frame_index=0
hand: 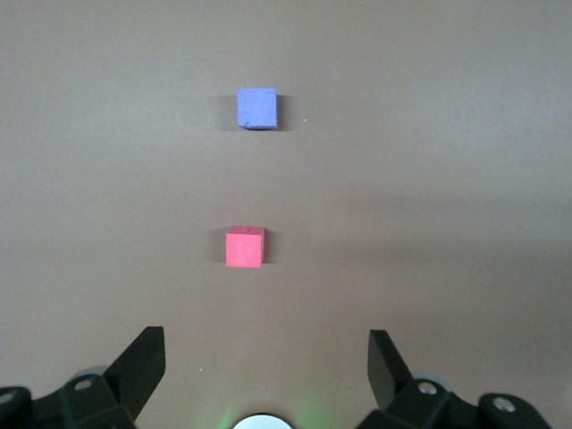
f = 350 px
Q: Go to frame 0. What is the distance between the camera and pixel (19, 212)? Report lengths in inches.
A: 25.3
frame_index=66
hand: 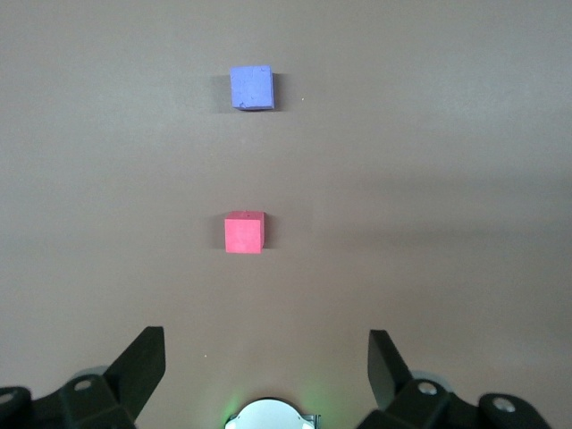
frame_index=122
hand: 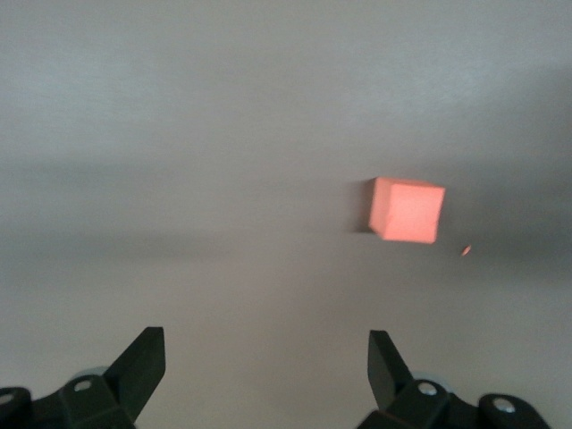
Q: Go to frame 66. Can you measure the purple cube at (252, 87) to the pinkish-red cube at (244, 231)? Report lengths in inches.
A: 9.0
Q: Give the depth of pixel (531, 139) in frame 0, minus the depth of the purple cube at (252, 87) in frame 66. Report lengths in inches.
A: 3.6
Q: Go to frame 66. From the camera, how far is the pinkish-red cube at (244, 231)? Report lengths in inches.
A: 22.9
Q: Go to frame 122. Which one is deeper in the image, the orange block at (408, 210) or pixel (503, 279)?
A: pixel (503, 279)
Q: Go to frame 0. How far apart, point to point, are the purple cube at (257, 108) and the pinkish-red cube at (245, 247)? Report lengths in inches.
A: 9.0
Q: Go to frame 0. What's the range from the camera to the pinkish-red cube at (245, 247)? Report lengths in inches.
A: 23.4
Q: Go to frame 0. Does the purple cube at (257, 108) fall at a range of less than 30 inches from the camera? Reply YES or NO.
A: YES
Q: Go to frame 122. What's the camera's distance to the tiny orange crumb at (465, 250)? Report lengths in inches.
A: 17.7
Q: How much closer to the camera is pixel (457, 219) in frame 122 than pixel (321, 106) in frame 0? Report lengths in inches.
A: 6.6
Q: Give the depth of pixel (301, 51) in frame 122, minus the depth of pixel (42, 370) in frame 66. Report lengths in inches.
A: -13.3
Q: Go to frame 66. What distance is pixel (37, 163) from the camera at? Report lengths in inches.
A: 24.4
